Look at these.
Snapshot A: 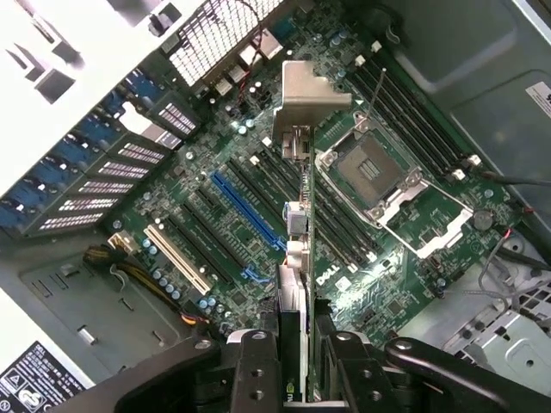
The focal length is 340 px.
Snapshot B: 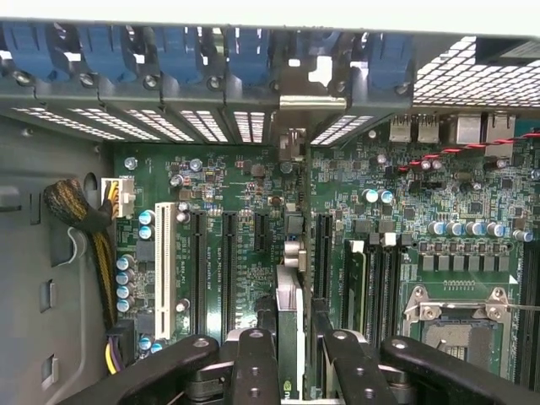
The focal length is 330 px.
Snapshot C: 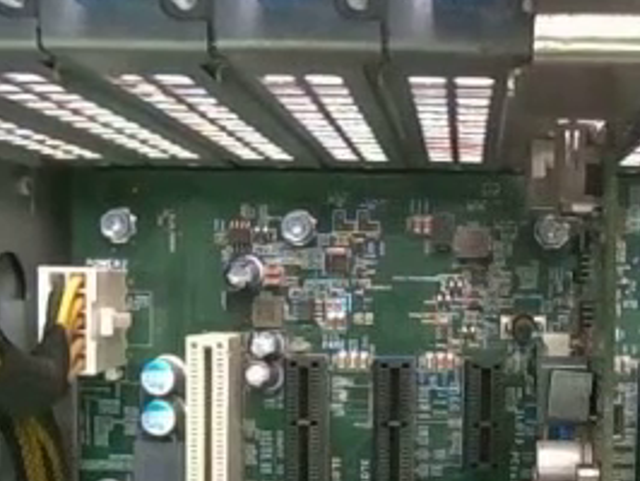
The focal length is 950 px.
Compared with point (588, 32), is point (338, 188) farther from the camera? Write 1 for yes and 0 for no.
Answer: 1
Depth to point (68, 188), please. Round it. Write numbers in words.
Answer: Twenty-three centimetres
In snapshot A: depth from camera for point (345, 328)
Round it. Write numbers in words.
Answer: Thirty-four centimetres
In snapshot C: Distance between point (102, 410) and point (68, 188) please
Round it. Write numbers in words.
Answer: Five centimetres
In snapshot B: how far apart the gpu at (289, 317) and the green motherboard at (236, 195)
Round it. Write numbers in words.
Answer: Ten centimetres
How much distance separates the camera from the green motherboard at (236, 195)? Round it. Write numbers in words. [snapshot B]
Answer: Twenty-two centimetres
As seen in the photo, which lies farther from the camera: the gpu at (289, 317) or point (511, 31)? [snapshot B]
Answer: The gpu at (289, 317)
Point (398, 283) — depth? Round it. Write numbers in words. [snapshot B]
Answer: Twenty-two centimetres
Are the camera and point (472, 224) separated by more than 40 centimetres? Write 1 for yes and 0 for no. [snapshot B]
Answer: 0
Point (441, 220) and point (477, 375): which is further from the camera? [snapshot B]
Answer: Point (441, 220)
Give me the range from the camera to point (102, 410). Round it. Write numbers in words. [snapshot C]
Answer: Twenty-three centimetres
